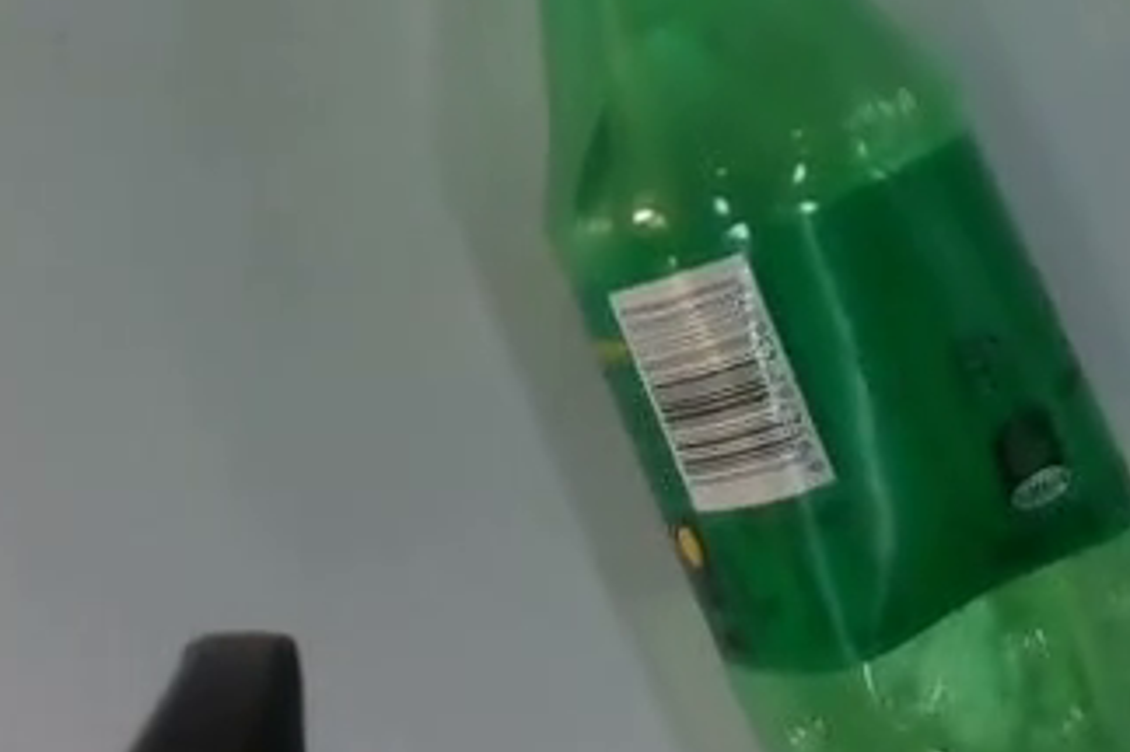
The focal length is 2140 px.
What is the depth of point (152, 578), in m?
0.34
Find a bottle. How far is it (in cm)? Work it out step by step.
Pixel: (855, 396)
Opposite edges: (641, 454), (1040, 284)
Size in the image = sqrt((1040 - 641)^2 + (454 - 284)^2) = 434 px
Physical size ≈ 6.1 cm
Distance = focal length * physical size / size in the image = 2140 * 6.1 / 434 = 30.1 cm
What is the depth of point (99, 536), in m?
0.34
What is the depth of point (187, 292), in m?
0.34
